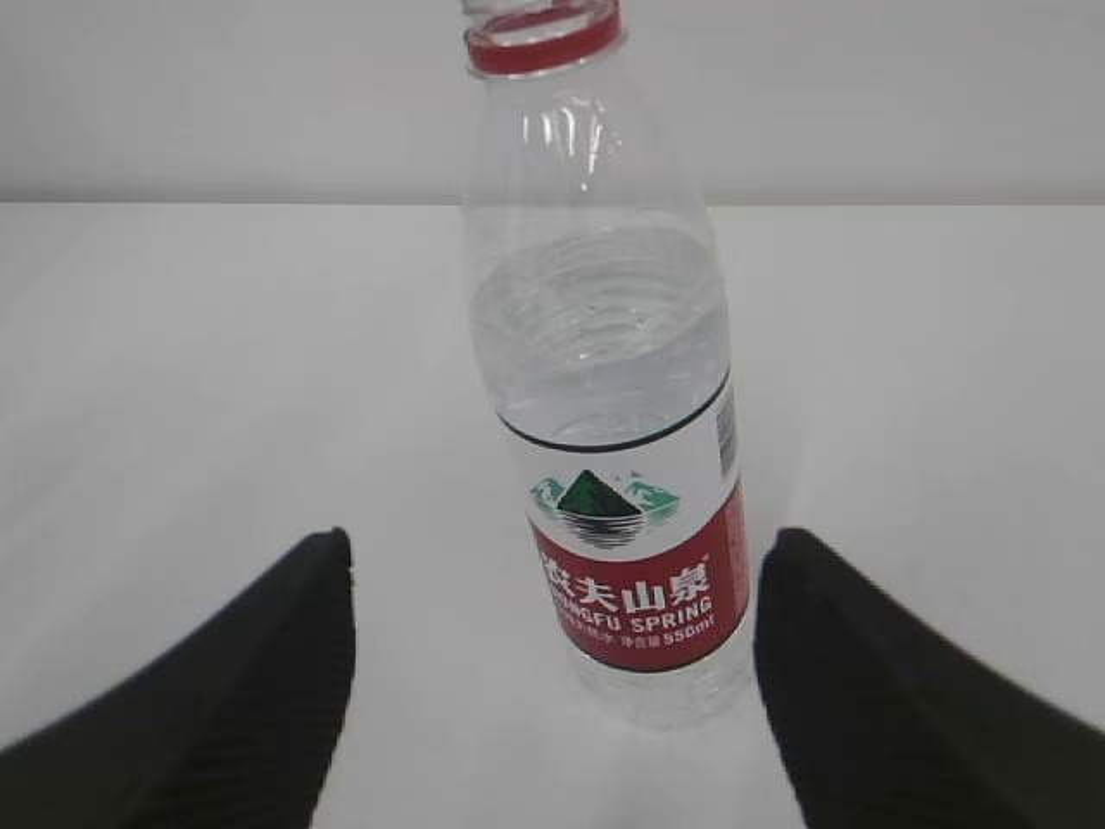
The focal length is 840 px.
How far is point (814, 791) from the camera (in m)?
0.099
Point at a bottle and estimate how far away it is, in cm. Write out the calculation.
Location: (596, 285)
Opposite edges: (481, 370), (729, 349)
Apparent size = √((729 - 481)² + (370 - 349)²) = 249 px
Actual size ≈ 6.2 cm
Distance = focal length · actual size / apparent size = 840 · 6.2 / 249 = 20.9 cm
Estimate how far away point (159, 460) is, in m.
0.445
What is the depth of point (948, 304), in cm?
41.6
